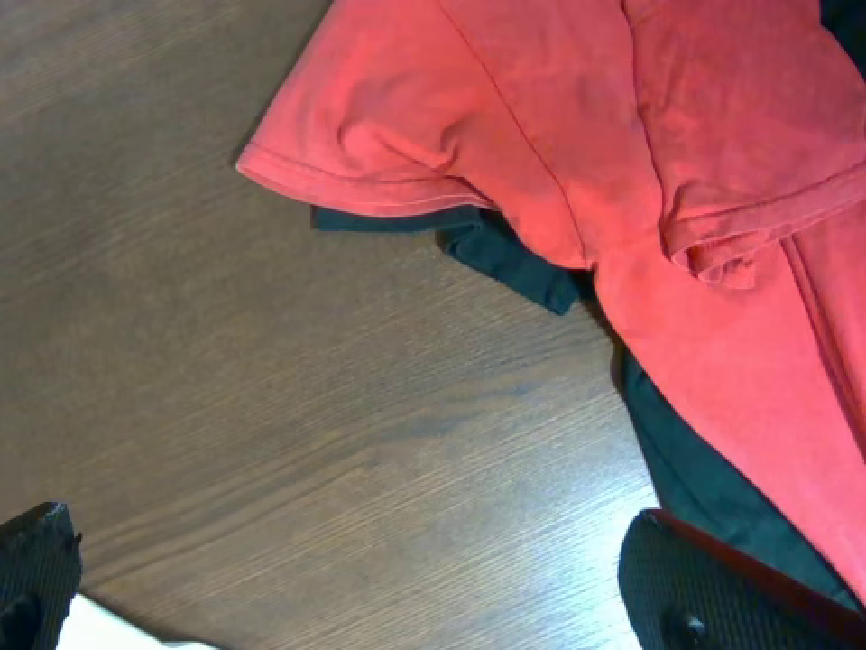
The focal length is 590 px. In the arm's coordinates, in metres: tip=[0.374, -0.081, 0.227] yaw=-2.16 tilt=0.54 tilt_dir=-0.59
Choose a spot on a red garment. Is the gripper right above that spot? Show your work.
Red garment: at (643, 163)
Where the gripper would land: (349, 434)
Offset right in the picture ≈ 0.163 m
Offset up in the picture ≈ 0.152 m
Picture right, in the arm's axes = (cos(yaw), sin(yaw)) = (cos(-2.16), sin(-2.16)) = (-0.556, -0.831)
Picture up, in the arm's axes = (-sin(yaw), cos(yaw)) = (0.831, -0.556)
Move = offset right × picture right + offset up × picture up = 0.163 × (-0.556, -0.831) + 0.152 × (0.831, -0.556) = (0.036, -0.220) m
Goal = tip + move = (0.374, -0.081) + (0.036, -0.220) = (0.410, -0.301) m
Length of the move = √(0.036² + (-0.220)²) = 0.223 m
Lined up (within 0.02 m)? 0.223 ≥ 0.02, so no
